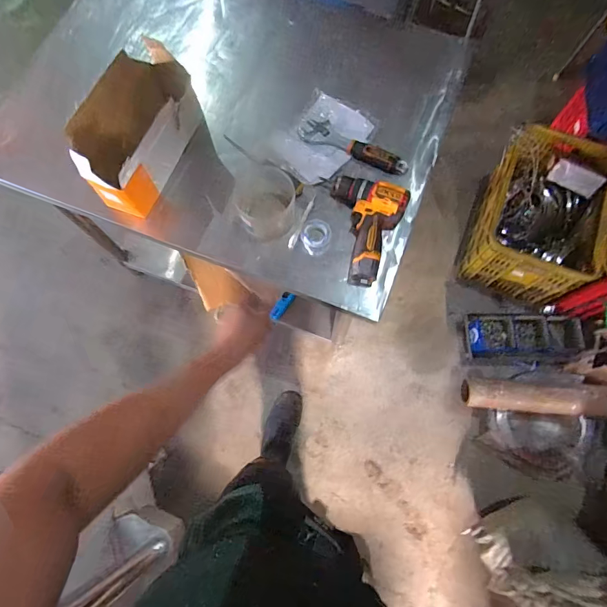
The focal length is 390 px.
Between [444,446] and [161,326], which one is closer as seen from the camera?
[444,446]

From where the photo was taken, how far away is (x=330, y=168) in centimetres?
85.6

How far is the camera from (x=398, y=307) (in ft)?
4.906

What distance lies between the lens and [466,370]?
139.6 centimetres

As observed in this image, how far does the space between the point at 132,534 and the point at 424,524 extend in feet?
2.984

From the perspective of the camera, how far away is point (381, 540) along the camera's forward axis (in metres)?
1.297

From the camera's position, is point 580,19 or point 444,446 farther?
point 580,19

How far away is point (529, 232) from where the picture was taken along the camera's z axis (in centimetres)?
145.1

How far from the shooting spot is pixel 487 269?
1.391 meters

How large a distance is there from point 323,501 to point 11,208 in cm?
166.7

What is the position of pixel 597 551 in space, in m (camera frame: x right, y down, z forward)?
(0.880, 0.741, 1.175)

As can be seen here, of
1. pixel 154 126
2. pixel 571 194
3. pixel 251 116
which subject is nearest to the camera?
pixel 154 126

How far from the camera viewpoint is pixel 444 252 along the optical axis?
5.110ft

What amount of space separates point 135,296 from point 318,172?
0.975 m

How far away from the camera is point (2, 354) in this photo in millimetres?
1625

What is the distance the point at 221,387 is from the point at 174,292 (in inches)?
16.08

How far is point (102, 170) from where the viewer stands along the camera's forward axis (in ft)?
2.582

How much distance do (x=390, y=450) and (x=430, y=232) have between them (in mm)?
835

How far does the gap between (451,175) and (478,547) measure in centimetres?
133.1

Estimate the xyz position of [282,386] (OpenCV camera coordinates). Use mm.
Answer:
(-76, 300, 1421)

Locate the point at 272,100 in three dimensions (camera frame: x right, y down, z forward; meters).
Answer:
(-0.075, -0.484, 0.936)

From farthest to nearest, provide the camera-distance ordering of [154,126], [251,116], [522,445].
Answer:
[522,445] > [251,116] > [154,126]
